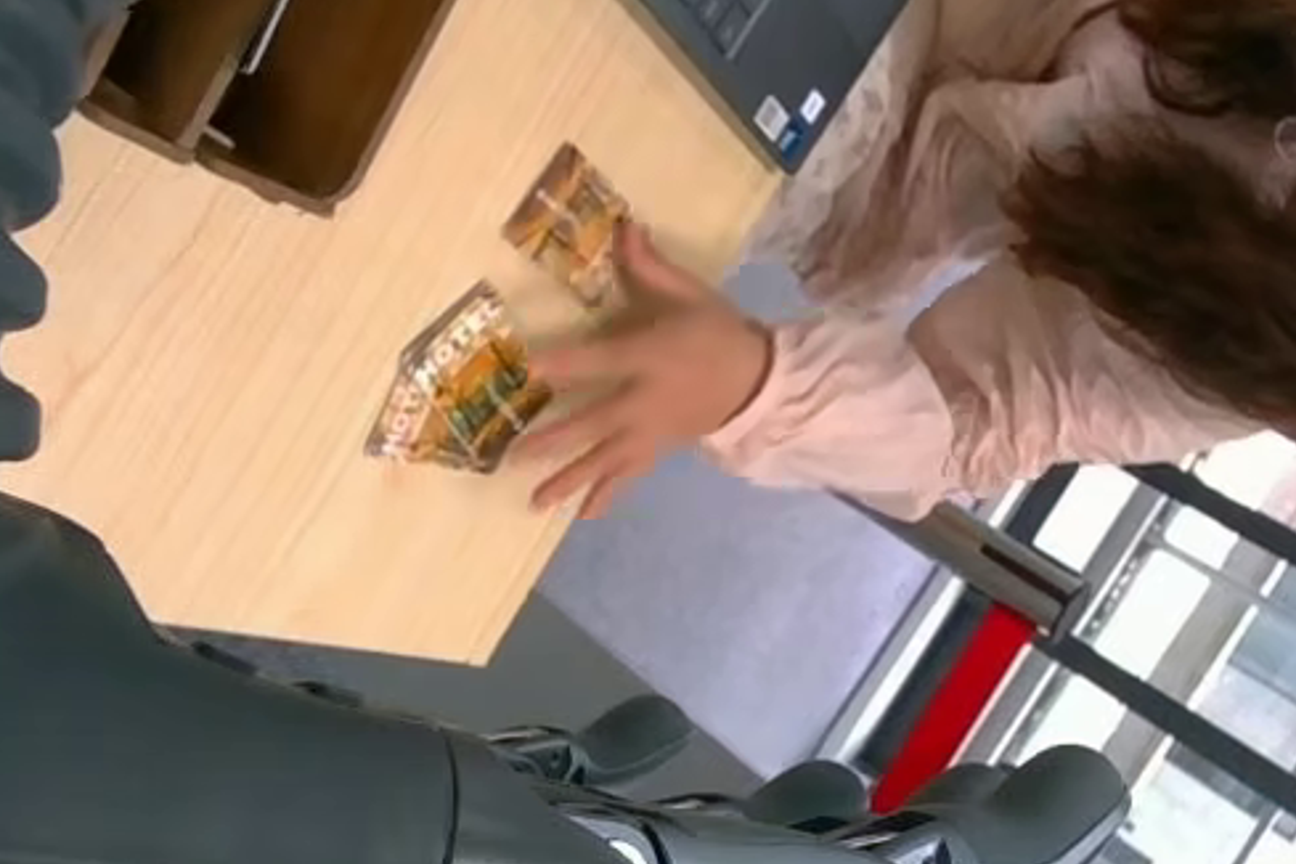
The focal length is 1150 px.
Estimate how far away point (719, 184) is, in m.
0.61
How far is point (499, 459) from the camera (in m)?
0.59
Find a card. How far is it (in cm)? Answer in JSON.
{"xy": [565, 223], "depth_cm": 54.3}
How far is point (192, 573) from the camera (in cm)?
47.9
